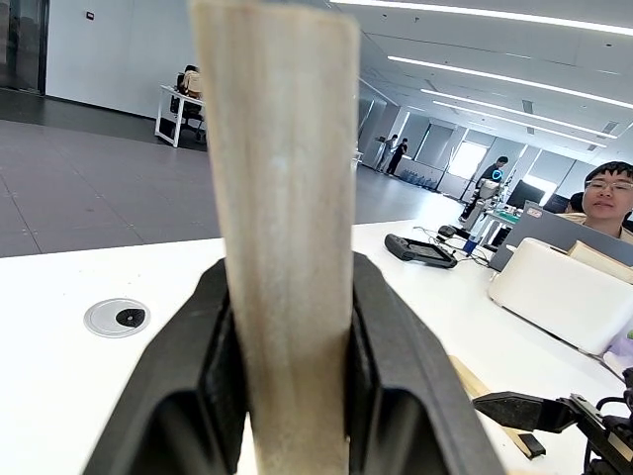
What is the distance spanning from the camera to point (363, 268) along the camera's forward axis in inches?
2.82

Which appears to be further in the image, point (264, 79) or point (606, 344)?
point (606, 344)

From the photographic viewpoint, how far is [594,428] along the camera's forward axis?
9.27 inches

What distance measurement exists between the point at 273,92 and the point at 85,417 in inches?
11.27

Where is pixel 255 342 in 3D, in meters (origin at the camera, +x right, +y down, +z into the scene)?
(-0.011, 0.019, 0.061)

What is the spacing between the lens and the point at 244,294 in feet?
0.191

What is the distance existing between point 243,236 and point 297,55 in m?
0.031

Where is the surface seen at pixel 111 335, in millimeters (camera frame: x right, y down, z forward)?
(-199, 88, 300)

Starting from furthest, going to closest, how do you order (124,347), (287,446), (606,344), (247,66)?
1. (606,344)
2. (124,347)
3. (287,446)
4. (247,66)

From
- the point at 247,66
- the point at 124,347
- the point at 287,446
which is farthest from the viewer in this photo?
the point at 124,347

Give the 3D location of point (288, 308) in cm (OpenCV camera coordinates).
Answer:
(-0.4, 1.2, 5.9)

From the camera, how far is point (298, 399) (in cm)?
6.5

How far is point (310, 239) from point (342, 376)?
31 millimetres

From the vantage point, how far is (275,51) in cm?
4.8

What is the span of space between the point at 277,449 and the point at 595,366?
86.3 centimetres

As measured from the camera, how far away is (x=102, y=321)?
12.33 inches

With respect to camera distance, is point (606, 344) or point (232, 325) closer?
point (232, 325)

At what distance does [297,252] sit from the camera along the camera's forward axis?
0.056 meters

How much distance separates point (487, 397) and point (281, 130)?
0.309m

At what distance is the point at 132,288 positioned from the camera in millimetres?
373

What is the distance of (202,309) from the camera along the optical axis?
0.062 m

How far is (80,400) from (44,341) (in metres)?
0.076
